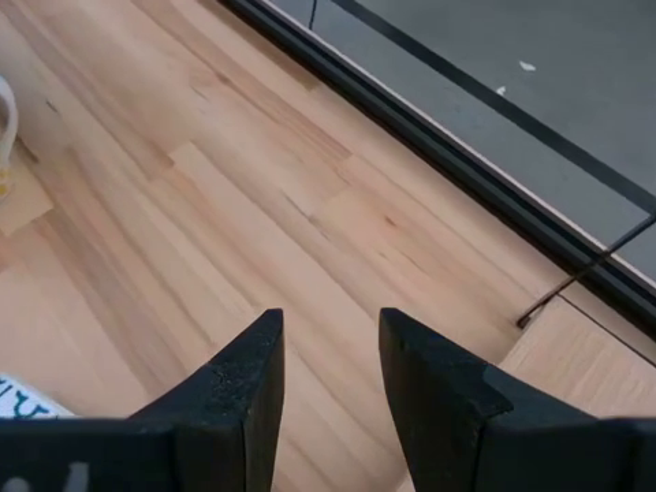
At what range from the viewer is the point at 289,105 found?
1.303 ft

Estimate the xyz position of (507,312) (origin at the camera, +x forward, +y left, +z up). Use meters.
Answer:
(0.318, -0.125, -0.047)

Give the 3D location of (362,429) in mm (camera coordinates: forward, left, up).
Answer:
(275, -21, -114)

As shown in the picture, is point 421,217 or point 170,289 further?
point 421,217

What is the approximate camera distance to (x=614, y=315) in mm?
323

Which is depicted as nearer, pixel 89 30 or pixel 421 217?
pixel 421 217

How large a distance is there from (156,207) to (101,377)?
0.438 ft

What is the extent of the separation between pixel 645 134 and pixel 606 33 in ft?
1.660

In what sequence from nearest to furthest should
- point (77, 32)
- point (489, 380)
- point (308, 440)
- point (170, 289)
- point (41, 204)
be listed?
point (489, 380) < point (308, 440) < point (170, 289) < point (41, 204) < point (77, 32)

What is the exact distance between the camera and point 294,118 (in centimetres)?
39.0

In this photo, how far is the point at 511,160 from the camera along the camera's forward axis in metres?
1.482

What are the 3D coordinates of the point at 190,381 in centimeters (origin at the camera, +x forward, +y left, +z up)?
(6.7, 2.1, -2.1)

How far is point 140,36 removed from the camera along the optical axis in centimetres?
43.1

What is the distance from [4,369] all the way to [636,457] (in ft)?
1.125

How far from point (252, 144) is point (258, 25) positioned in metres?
0.147

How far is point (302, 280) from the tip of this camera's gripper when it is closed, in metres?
0.210

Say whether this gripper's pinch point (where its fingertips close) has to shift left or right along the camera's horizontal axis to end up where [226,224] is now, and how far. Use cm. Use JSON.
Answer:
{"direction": "left", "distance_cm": 8.1}

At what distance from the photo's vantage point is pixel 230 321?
0.301 m

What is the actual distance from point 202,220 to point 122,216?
6.4 centimetres

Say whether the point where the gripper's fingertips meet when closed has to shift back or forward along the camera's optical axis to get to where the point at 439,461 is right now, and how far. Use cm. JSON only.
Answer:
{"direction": "back", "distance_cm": 3.5}

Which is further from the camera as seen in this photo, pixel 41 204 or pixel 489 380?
pixel 41 204

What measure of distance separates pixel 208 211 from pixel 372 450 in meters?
0.207

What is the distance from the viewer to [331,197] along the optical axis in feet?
1.162

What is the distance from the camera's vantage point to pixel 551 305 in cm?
27.3

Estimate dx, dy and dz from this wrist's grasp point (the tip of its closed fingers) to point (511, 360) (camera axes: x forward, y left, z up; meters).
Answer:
(0.148, -0.101, -0.045)

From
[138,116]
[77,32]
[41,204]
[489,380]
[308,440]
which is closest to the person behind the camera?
[489,380]

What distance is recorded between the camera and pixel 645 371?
0.259 m
